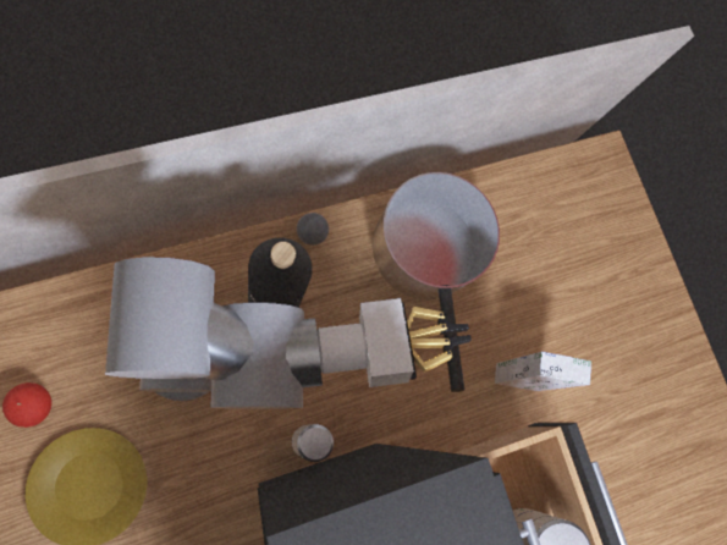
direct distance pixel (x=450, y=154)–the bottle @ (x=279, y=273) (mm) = 578
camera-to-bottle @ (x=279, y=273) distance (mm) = 821
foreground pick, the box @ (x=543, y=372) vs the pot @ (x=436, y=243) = box
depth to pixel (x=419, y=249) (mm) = 1158
